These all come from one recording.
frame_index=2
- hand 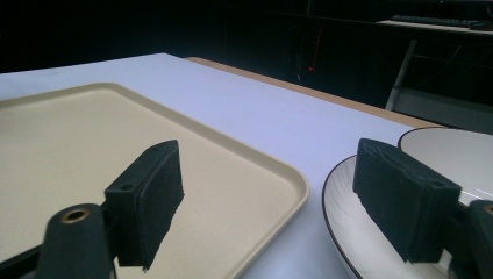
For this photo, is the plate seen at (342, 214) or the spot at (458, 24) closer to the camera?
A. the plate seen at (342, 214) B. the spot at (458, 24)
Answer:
A.
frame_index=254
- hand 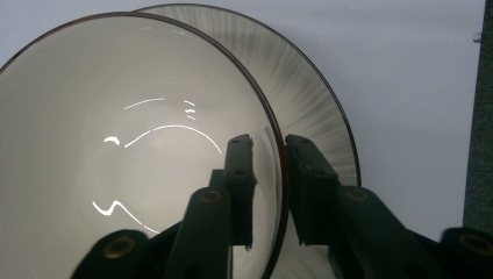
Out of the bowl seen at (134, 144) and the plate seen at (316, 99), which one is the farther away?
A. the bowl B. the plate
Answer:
A.
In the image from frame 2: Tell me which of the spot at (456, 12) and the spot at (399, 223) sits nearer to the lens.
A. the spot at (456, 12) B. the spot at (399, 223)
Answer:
B.
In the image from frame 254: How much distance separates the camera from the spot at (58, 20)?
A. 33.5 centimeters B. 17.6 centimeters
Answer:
B.
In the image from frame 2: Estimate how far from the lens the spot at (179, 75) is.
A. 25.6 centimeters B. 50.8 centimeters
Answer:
B.
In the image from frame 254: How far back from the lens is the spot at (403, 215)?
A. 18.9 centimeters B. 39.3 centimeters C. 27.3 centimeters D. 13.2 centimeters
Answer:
D.
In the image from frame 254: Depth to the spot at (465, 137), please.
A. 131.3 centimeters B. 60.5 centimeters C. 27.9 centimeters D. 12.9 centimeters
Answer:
D.
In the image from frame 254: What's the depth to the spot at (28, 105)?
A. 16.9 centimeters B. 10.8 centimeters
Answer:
B.
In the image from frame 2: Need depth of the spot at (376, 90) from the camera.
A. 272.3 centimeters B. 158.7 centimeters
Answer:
B.
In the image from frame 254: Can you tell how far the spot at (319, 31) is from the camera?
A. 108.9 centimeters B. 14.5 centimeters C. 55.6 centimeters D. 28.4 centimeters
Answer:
B.
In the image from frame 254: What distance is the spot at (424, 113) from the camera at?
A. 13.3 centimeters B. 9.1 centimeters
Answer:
A.
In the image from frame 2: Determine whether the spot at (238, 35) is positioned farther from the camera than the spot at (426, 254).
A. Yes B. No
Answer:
A.
